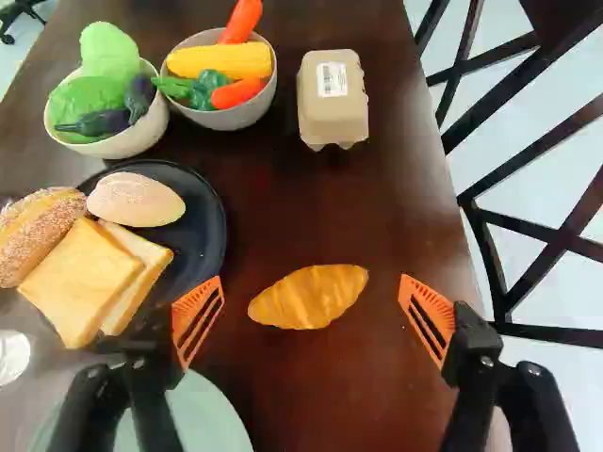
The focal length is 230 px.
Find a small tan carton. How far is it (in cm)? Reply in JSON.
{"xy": [334, 99], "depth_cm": 28.3}
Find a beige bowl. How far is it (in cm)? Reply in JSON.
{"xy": [246, 114], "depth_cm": 30.4}
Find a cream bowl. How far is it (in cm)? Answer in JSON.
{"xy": [142, 137], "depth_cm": 29.9}
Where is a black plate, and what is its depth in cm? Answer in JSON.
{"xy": [208, 221], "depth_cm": 29.6}
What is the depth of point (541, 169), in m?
1.100
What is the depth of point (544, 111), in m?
1.224
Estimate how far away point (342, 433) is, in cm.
23.2
